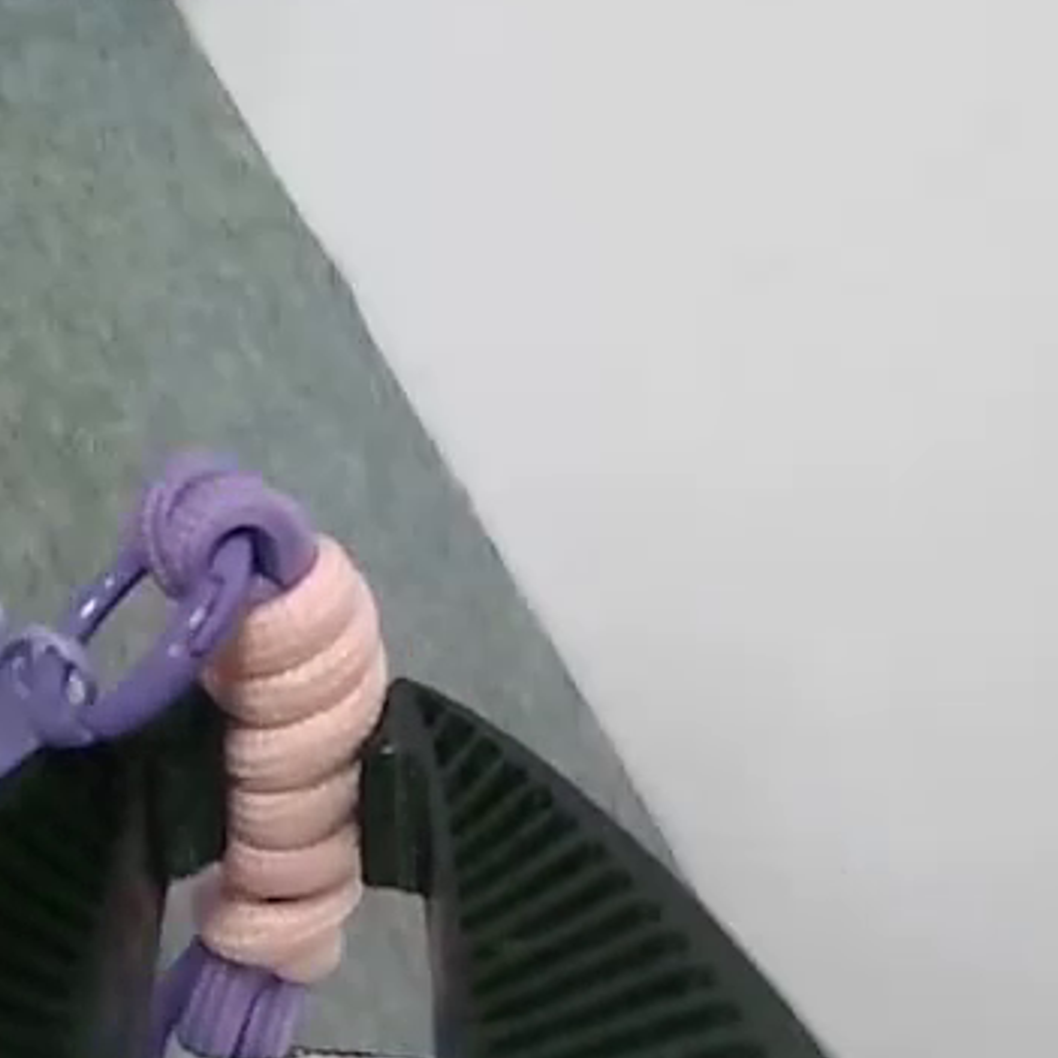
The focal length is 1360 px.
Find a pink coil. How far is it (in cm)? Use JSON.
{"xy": [284, 715], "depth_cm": 12.7}
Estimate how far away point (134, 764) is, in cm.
12.0
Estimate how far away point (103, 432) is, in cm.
44.7
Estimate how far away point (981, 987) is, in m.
0.489
